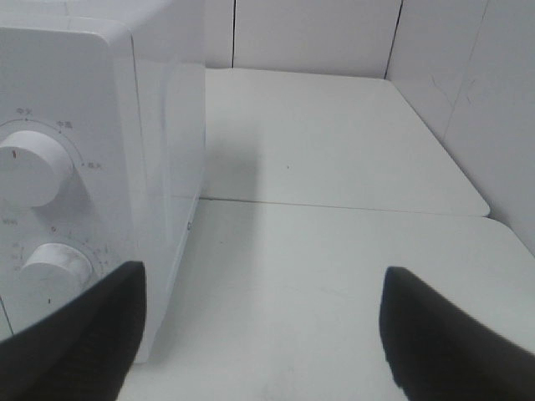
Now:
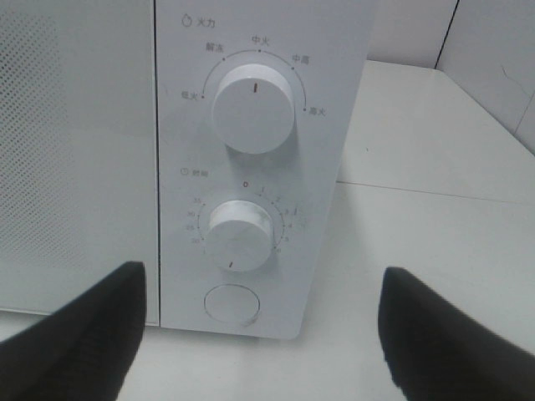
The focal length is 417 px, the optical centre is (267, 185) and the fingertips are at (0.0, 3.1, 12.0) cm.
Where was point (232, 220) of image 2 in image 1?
[36, 263]
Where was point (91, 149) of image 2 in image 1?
out of view
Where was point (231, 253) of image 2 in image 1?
[46, 291]
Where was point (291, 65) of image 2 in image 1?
[58, 130]
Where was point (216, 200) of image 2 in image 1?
[33, 243]
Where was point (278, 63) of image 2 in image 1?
[46, 128]
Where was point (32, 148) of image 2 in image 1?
out of view
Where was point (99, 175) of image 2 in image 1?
out of view
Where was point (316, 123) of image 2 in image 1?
[97, 175]
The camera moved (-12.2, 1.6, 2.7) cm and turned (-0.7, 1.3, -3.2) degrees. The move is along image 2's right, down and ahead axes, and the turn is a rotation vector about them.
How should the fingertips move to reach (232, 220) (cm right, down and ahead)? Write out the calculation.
Same point in image 1: (36, 263)
Lens distortion: small
Without the rotation = (36, 263) rotated by (0.7, -1.3, 3.2) degrees = (20, 245)
Shift in x = 20 - 232 = -212 px
Pixels from centre = 20 - 267 = -247 px
Depth = (focal length × move right - pixels from centre × move ahead) / shift = (417 × (-12.2) - (-247) × 2.7) / (-212) = (-5087.4 - (-666.9)) / (-212) = -4420.5 / (-212) = 20.9 cm
Right of the camera = (x - centre x) × depth / focal length = (232 - 267) × 20.9 / 417 = -1.8 cm
Down from the camera = (y - centre y) × depth / focal length = (220 - 185) × 20.9 / 417 = 1.8 cm
From the fingertips = (right, down, depth) - fingertips = (-1.8, 1.8, 20.9) - (0.0, 3.1, 12.0) = (-1.8, -1.3, 8.9) cm
Between the fingers? no
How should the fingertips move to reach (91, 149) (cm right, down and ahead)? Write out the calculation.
Same point in image 1: out of view, so can't triangulate
Depth by eye ≈ 21.5 cm
Right of the camera = (x - centre x) × depth / focal length = (91 - 267) × 21.5 / 417 = -9.1 cm
Down from the camera = (y - centre y) × depth / focal length = (149 - 185) × 21.5 / 417 = -1.9 cm
From the fingertips = (right, down, depth) - fingertips = (-9.1, -1.9, 21.5) - (0.0, 3.1, 12.0) = (-9.1, -5.0, 9.5) cm
Between the fingers? no
